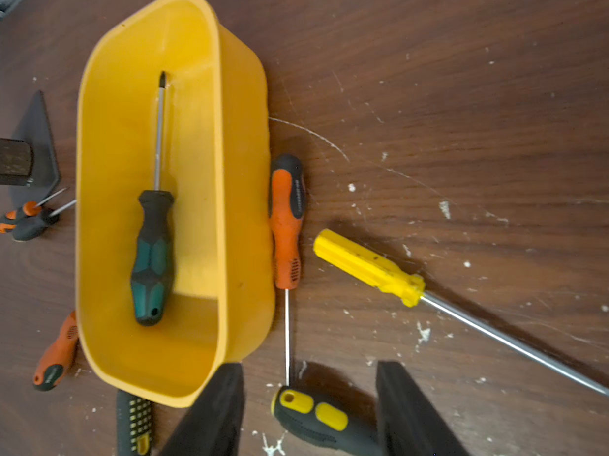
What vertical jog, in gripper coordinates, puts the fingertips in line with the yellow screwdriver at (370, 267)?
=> down 3.4 cm
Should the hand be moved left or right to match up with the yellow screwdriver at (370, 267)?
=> right
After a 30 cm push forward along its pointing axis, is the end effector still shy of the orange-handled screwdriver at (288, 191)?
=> no
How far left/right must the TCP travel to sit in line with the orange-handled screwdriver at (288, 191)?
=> left 0.6 cm
